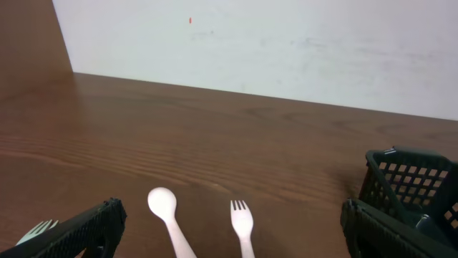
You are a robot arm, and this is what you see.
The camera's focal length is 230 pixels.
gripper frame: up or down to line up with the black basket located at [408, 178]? Shift down.
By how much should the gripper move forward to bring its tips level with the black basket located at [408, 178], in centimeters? 17.2 cm more.
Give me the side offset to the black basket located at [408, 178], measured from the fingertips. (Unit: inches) Estimate: 9.1 in to the right.
